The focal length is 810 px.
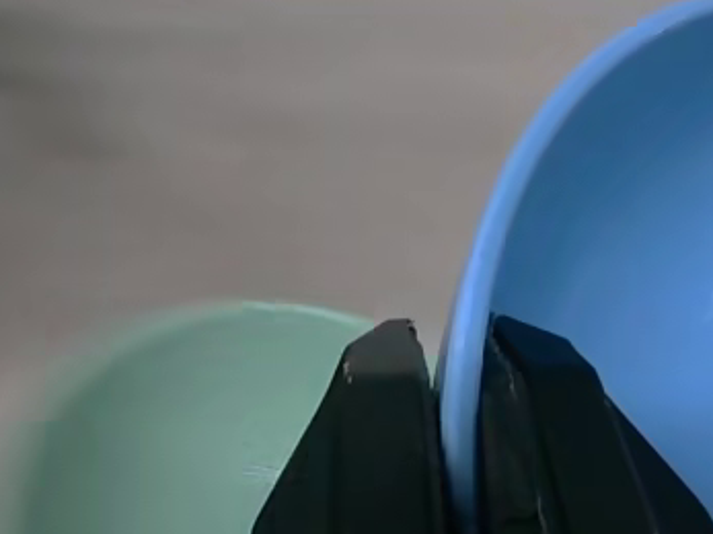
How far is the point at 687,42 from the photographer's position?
0.098 meters

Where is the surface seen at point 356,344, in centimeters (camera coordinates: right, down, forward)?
(0.0, 0.8, 8.0)

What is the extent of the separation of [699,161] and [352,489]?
0.085 m

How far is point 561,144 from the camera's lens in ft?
0.299

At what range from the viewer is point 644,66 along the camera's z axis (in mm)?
95

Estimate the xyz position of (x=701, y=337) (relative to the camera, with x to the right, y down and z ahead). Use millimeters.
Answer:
(57, 12, 133)

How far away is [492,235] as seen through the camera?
0.269 feet

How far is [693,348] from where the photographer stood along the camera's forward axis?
132 millimetres

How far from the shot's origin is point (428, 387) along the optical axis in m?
0.075

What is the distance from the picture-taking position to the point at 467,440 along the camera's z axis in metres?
0.075

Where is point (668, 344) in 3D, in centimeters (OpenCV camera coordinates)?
(5.0, 1.2, 13.0)

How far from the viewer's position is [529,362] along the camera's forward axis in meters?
0.075

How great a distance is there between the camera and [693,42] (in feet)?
0.324

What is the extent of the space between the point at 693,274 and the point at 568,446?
0.247ft
